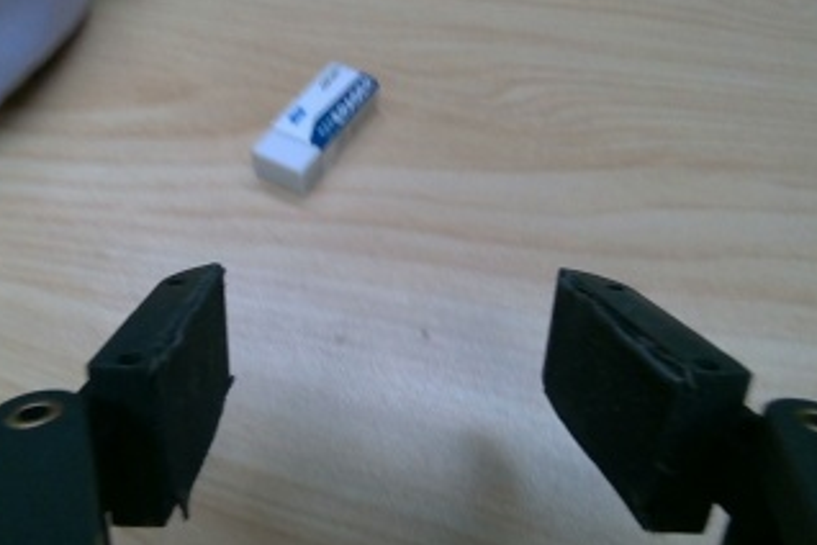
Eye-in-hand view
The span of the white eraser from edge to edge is two centimetres.
